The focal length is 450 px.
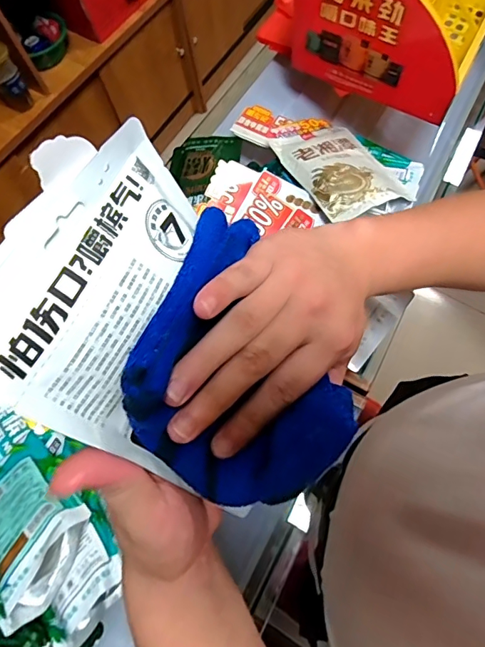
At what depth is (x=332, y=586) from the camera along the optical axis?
0.415 metres

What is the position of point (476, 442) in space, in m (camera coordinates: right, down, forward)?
(0.166, 0.080, 0.325)

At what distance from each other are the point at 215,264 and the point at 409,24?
25.26 inches

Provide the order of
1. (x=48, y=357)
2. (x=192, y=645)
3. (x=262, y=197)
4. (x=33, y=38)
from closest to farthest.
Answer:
1. (x=48, y=357)
2. (x=192, y=645)
3. (x=262, y=197)
4. (x=33, y=38)

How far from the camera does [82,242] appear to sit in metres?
0.214

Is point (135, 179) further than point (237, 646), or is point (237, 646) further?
point (237, 646)

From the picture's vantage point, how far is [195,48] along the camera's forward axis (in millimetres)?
1679

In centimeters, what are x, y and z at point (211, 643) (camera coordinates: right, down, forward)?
(-1.4, 17.2, 29.4)

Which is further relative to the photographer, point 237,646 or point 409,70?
point 409,70

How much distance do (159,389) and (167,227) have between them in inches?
3.34

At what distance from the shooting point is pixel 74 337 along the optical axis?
8.07 inches

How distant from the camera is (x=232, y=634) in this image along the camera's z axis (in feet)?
1.002

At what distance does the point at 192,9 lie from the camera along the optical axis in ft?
5.081

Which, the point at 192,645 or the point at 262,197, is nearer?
the point at 192,645

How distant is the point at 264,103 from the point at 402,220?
2.648ft

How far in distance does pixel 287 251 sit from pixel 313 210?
0.398m

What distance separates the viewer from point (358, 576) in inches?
14.66

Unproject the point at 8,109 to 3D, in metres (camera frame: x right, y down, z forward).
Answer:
(-0.691, -0.644, 1.327)

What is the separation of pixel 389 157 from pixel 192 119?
57.50 inches

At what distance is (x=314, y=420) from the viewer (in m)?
0.252

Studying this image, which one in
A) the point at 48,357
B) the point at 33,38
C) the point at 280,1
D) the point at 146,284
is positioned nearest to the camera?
the point at 48,357

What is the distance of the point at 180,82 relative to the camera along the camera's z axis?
1.738 metres

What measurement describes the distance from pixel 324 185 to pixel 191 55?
4.633ft
